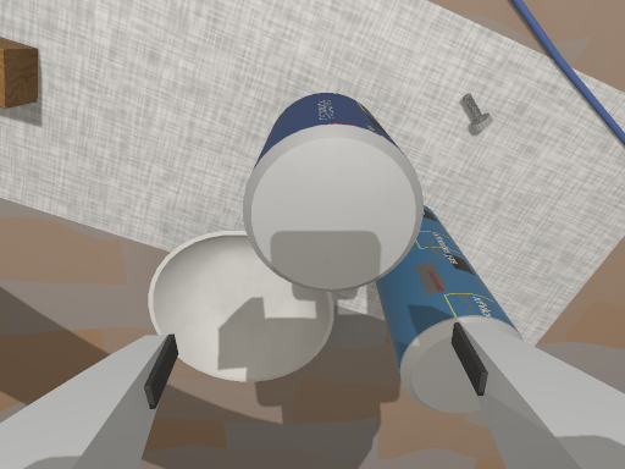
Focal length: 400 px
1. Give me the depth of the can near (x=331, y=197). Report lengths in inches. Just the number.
6.1
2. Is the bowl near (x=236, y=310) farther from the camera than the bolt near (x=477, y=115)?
Yes
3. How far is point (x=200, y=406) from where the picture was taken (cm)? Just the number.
36.0
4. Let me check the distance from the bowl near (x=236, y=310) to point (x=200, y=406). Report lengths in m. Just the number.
0.117
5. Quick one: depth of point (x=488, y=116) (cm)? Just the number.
23.8
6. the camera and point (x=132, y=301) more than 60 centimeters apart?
No
